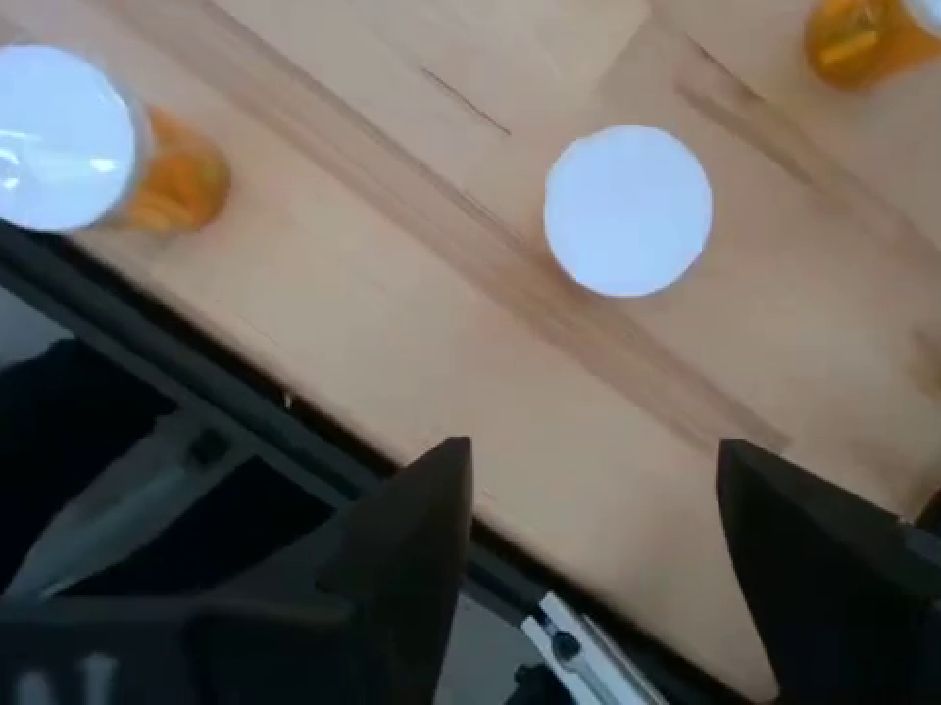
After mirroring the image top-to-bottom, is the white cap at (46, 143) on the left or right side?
left
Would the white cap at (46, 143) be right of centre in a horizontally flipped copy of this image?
yes
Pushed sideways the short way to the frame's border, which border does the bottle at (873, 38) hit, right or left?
right
